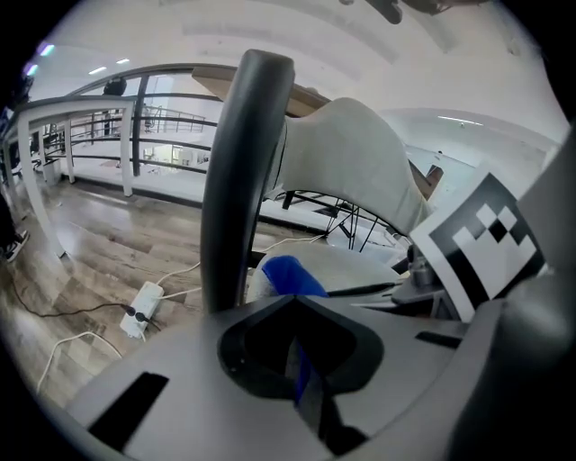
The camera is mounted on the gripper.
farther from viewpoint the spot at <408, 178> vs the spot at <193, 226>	the spot at <193, 226>
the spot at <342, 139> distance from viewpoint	26.3 cm
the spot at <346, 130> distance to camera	25.5 cm
